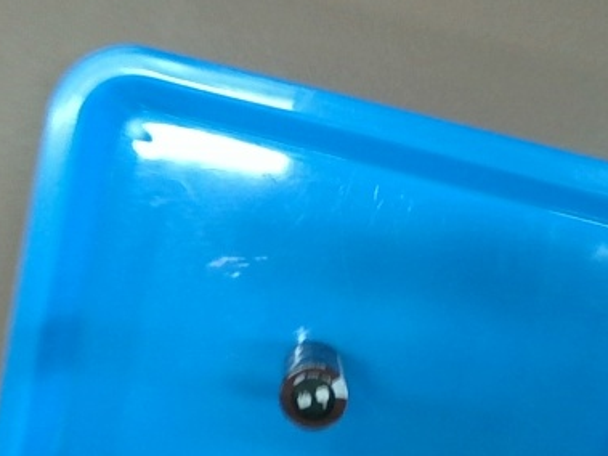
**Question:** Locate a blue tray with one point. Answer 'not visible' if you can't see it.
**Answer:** 85,108

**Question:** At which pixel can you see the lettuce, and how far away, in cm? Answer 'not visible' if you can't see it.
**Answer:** not visible

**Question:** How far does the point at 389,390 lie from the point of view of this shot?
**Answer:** 30.8 centimeters

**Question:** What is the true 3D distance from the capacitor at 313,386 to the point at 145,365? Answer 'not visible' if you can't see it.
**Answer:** 9.4 centimeters

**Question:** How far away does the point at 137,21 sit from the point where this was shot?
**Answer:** 29.8 centimeters

